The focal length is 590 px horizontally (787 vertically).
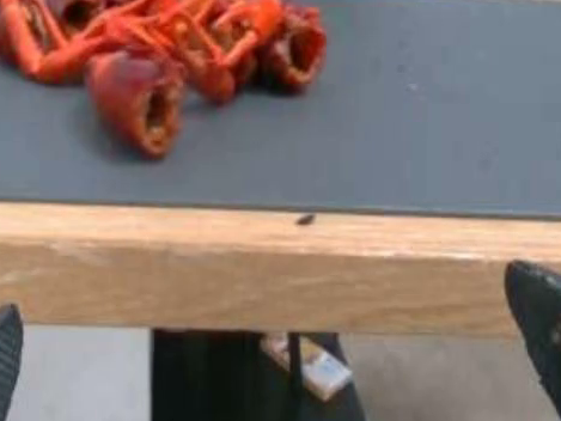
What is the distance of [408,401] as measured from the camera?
1.36 metres

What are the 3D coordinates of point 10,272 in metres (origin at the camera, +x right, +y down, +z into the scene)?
(-0.075, 0.013, 0.152)

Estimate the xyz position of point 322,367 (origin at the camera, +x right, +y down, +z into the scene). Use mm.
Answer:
(85, 255, 1256)

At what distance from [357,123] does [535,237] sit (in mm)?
81

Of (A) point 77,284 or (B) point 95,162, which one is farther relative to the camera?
(B) point 95,162

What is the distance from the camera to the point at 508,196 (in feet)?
0.67

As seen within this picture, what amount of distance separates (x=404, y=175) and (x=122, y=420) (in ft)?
3.01

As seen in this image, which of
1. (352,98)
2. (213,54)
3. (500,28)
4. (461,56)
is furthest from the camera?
(500,28)

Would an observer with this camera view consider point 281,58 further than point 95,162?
Yes

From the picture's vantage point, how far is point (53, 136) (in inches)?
7.86

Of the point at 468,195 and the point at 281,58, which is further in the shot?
the point at 281,58

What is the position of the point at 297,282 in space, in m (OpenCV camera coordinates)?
(0.004, 0.016, 0.166)

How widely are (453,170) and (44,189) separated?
0.14 m

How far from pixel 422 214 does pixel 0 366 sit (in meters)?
0.13

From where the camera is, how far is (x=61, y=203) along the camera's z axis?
0.17 meters

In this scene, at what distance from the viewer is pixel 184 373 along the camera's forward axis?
120.2 centimetres

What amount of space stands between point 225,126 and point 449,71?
157 mm

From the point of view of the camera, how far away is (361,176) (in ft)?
0.67

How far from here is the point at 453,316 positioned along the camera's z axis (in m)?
0.18

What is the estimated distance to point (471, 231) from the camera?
18.3cm

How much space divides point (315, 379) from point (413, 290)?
1.08 metres

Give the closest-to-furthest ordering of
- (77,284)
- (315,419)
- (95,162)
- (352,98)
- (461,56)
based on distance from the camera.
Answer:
(77,284) → (95,162) → (352,98) → (461,56) → (315,419)

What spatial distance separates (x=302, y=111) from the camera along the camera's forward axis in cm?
24.7
